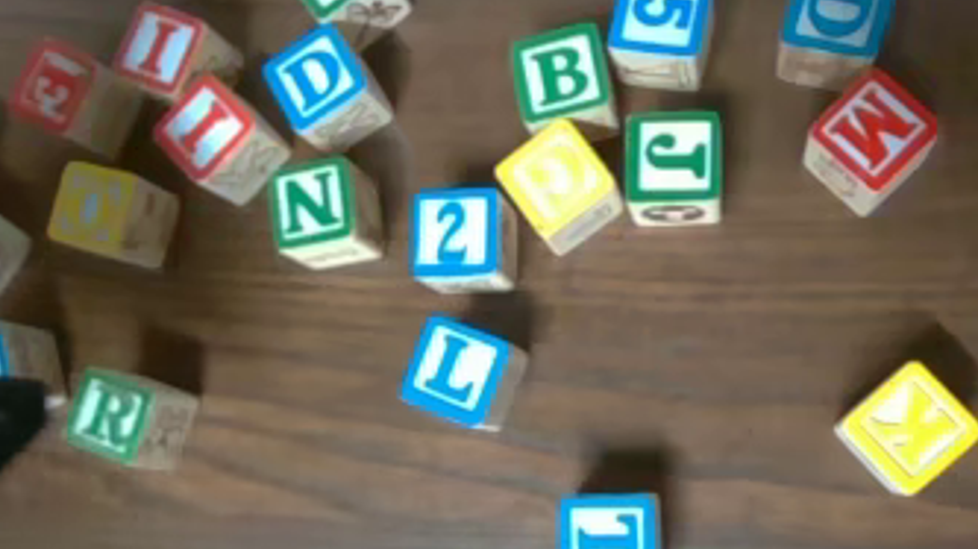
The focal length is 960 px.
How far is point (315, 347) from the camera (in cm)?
35.8
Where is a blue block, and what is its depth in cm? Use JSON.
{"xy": [838, 13], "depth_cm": 30.2}
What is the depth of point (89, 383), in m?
0.34
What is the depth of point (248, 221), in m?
0.37
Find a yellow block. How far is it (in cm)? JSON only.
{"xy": [556, 177], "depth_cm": 31.5}
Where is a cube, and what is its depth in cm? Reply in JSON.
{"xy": [465, 368], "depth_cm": 31.5}
